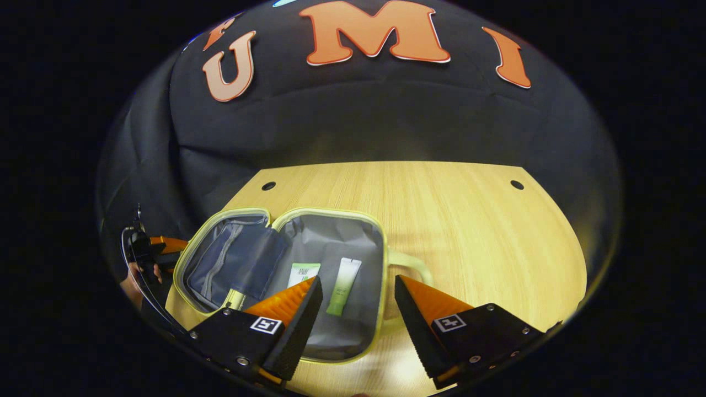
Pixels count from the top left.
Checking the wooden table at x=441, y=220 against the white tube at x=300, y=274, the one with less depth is the white tube.
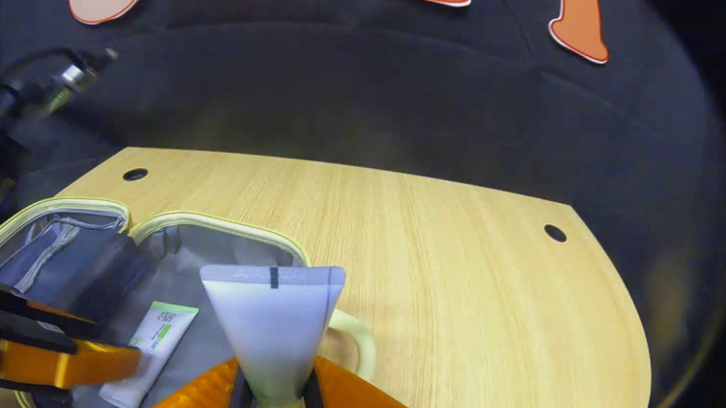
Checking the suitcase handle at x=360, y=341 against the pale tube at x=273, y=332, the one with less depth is the pale tube.
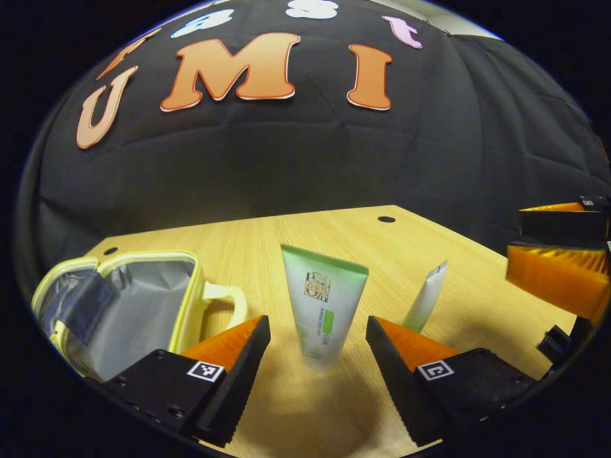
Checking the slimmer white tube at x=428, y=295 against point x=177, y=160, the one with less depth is the slimmer white tube at x=428, y=295.
